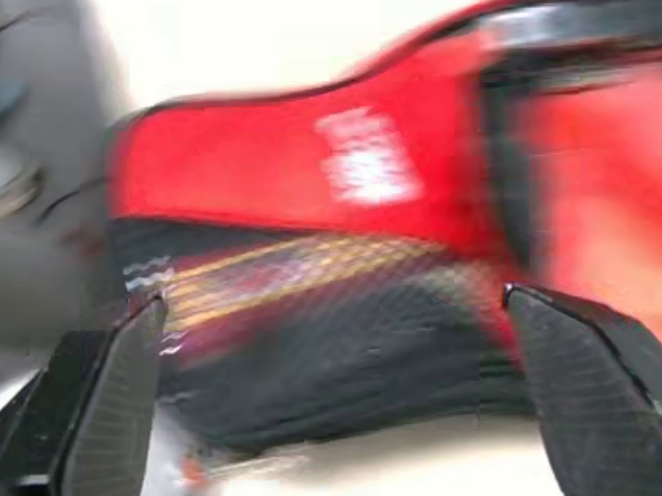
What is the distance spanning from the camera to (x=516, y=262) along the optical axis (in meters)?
0.20

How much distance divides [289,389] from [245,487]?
33 millimetres

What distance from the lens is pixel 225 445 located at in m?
0.19

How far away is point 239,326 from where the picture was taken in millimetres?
200

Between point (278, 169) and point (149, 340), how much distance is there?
0.13 metres

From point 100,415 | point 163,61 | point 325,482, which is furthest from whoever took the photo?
point 163,61

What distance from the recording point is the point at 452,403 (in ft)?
0.65

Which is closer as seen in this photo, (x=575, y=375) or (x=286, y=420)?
(x=575, y=375)

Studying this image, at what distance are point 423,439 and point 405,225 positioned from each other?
0.07m

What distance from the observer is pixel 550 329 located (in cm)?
9.4

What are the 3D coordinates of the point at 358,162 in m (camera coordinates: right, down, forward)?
(0.009, -0.030, 0.220)

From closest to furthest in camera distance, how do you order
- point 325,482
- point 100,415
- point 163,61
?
point 100,415 < point 325,482 < point 163,61

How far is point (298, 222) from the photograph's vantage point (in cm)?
21.2

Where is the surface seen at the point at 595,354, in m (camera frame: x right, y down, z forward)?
(0.033, 0.013, 0.080)

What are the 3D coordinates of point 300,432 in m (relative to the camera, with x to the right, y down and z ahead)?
(-0.010, 0.058, 0.194)

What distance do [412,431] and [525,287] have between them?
103 mm

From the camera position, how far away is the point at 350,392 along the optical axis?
198 mm

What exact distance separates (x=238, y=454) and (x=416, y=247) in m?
0.09

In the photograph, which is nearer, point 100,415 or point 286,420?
point 100,415

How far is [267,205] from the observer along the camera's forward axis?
0.21 m

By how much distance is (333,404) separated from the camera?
19.6 cm

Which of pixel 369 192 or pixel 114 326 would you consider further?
pixel 369 192

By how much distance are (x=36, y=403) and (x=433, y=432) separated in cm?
15.2
